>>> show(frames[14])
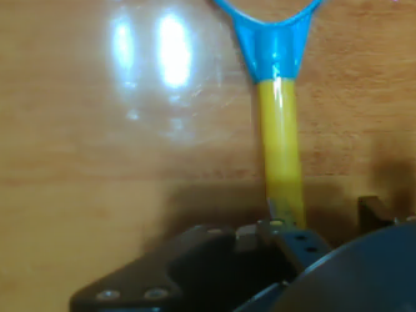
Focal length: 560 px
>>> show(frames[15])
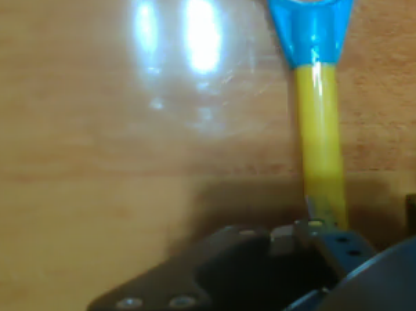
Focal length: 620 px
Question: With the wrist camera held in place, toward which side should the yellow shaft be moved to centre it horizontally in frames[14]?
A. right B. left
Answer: B.

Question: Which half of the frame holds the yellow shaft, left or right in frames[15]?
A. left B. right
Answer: B.

